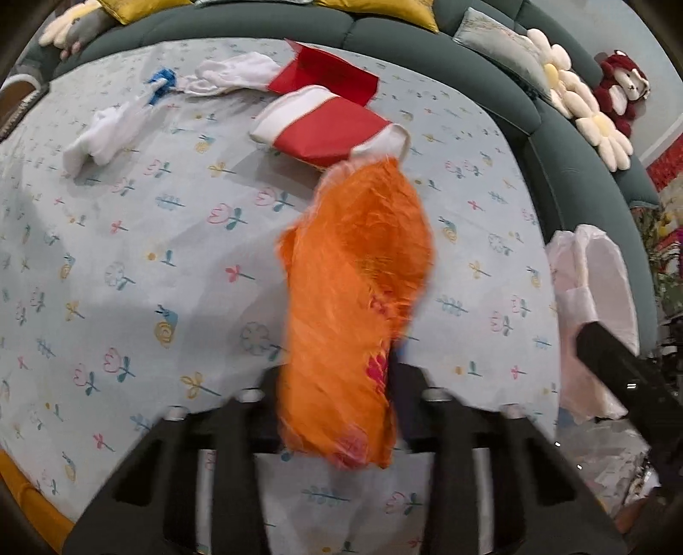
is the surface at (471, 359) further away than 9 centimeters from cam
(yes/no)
Yes.
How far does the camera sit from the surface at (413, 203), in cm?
It's 11.6 centimeters away.
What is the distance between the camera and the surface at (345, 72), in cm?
It's 17.3 centimeters away.
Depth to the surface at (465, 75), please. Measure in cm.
That's 54.6 centimeters.
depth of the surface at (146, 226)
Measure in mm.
About 129 millimeters.
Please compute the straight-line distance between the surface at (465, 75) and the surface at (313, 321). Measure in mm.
Roughly 855 millimeters.
